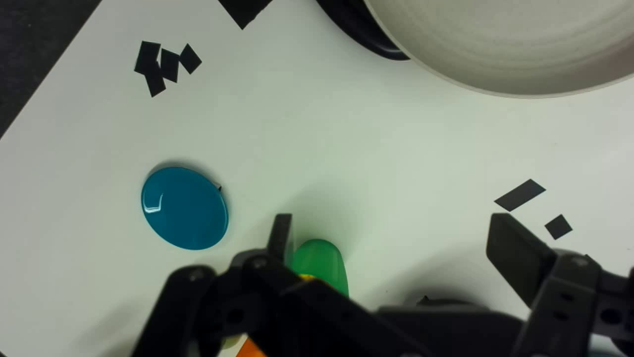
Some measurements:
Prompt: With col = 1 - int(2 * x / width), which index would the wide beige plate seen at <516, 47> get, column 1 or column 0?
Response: column 0

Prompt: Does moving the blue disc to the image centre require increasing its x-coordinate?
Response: yes

